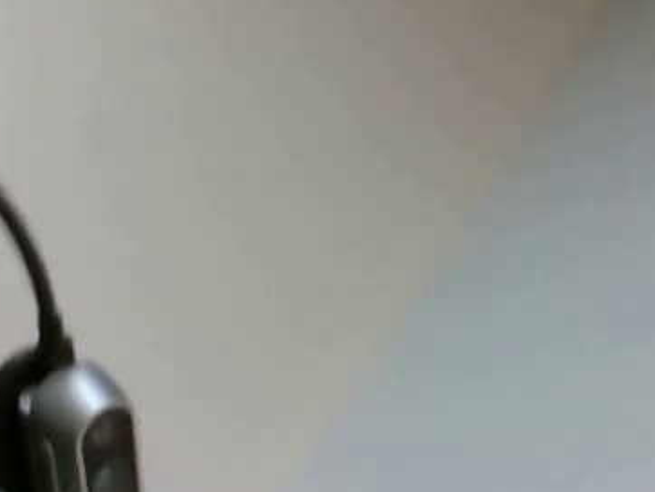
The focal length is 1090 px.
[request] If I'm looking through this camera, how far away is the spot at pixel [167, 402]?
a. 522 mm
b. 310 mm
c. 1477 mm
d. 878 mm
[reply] d
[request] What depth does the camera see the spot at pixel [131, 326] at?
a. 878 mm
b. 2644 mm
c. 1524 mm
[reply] a
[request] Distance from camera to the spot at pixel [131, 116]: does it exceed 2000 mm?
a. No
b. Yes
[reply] a
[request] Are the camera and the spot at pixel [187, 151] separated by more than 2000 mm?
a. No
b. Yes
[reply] a
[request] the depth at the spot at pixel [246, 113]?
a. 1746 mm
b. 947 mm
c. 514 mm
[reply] b
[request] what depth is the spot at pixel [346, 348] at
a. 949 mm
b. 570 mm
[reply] a
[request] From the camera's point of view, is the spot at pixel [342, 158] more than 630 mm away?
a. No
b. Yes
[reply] b
